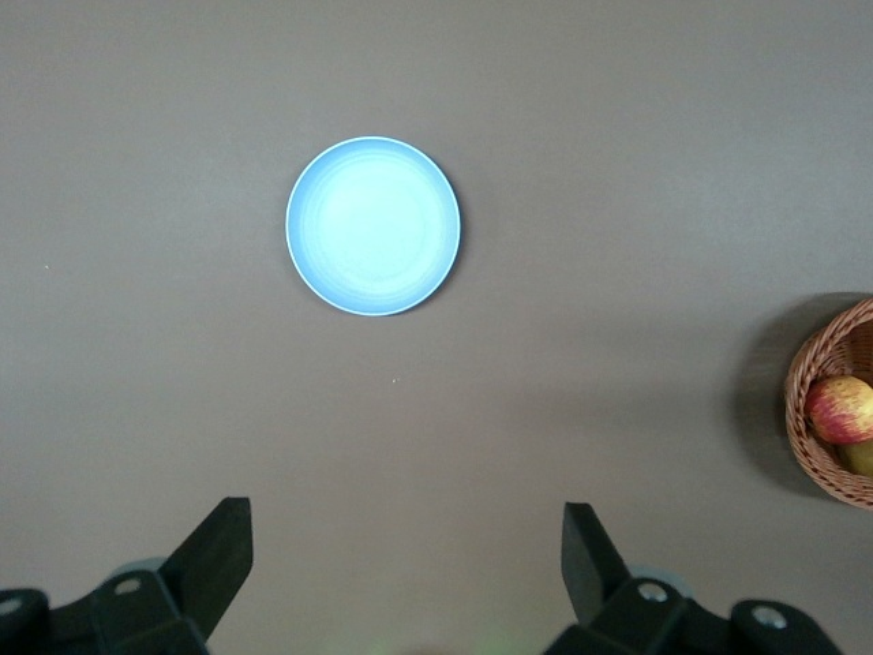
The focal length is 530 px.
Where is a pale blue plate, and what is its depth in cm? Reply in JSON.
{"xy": [374, 217], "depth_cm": 61.2}
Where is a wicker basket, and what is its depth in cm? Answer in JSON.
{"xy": [838, 348], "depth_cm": 59.2}
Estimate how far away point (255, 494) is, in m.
0.676
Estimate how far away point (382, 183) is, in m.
0.606
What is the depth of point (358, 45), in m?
0.591
